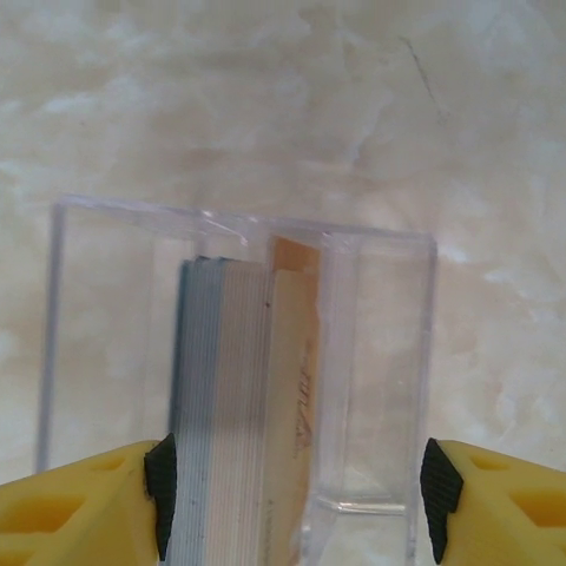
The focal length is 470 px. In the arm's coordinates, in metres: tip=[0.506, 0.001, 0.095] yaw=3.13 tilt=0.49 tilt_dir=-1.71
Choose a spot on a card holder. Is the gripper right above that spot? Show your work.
Card holder: at (384, 354)
Spot straight below the gripper: (283, 388)
Offset right in the image ≈ 0.040 m
Offset up in the image ≈ 0.012 m
Image right, in the arm's axes = (cos(yaw), sin(yaw)) = (cos(3.13), sin(3.13)) = (-1.000, 0.012)
Image up, in the arm's axes = (-sin(yaw), cos(yaw)) = (-0.012, -1.000)
Move = offset right * image right + offset up * image up = 0.040 * (-1.000, 0.012) + 0.012 * (-0.012, -1.000) = (-0.040, -0.012) m
New position = tip + move = (0.506, 0.001) + (-0.040, -0.012) = (0.466, -0.011) m
Distance to move = sqrt((-0.040)^2 + (-0.012)^2) = 0.042 m
Lined up (within 0.02 m)? 0.042 >= 0.02, so no
